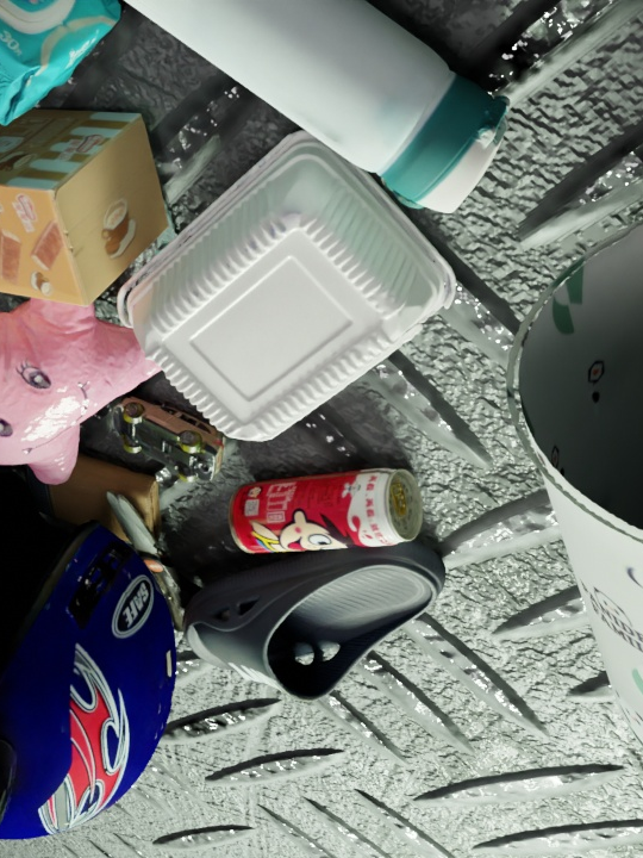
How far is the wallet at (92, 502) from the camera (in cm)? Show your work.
Edge pixels: (48, 487), (158, 521)
Physical size across the view: about 9.6 cm
Size in pixels = sqrt((158 - 48)^2 + (521 - 487)^2) = 115 px
Focal length: about 1090 px
Distance = focal length * physical size / size in pixels = 1090 * 9.6 / 115 = 91.0 cm
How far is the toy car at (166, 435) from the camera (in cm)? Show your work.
Edge pixels: (108, 414), (220, 463)
Physical size across the view: about 9.1 cm
Size in pixels = sqrt((220 - 108)^2 + (463 - 414)^2) = 122 px
Distance = focal length * physical size / size in pixels = 1090 * 9.1 / 122 = 81.3 cm
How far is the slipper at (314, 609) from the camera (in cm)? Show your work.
Edge pixels: (185, 614), (443, 586)
Physical size across the view: about 20.4 cm
Size in pixels = sqrt((443 - 185)^2 + (614 - 586)^2) = 260 px
Distance = focal length * physical size / size in pixels = 1090 * 20.4 / 260 = 85.5 cm
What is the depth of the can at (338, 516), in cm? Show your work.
Edge pixels: (229, 522), (422, 502)
Physical size across the view: about 13.8 cm
Size in pixels = sqrt((422 - 229)^2 + (522 - 502)^2) = 194 px
Distance = focal length * physical size / size in pixels = 1090 * 13.8 / 194 = 77.5 cm
